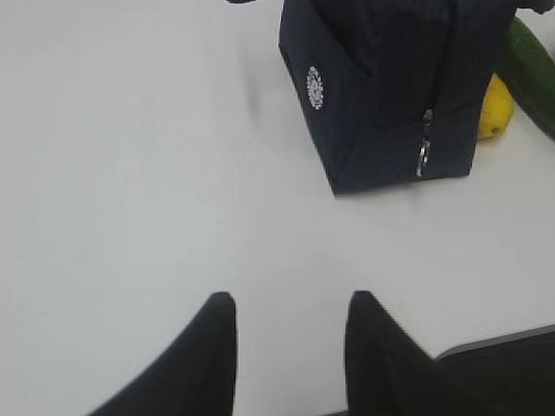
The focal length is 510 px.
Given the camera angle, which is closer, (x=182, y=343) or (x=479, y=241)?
(x=182, y=343)

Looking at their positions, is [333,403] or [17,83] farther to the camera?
[17,83]

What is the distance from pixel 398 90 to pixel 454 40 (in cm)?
4.6

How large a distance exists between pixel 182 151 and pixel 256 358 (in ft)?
0.68

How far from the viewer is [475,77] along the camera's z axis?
0.36 m

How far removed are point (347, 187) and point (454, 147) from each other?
9.3 cm

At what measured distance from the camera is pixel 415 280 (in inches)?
15.56

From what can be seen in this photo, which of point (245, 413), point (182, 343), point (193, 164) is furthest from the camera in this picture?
point (193, 164)

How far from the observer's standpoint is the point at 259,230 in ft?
1.39

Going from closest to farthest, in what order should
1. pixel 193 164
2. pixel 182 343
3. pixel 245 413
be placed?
pixel 182 343, pixel 245 413, pixel 193 164

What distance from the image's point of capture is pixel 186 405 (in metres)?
0.07

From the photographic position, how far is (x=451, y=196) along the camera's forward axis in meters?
0.44

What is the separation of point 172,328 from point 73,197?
15.8 centimetres

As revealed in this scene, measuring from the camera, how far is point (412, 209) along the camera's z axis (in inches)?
17.05

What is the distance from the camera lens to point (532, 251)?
0.41 meters

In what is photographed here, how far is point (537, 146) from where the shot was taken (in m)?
0.47

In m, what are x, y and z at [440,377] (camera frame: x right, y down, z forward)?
(0.026, 0.027, 0.084)

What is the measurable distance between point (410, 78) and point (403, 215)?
0.422 ft

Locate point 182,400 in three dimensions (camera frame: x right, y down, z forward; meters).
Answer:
(-0.014, 0.028, 0.076)

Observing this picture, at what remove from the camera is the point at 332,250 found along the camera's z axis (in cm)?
41.2

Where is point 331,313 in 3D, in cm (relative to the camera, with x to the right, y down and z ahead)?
(4.0, 7.9, 38.2)

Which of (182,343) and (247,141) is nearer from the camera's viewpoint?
(182,343)

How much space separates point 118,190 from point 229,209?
102 millimetres
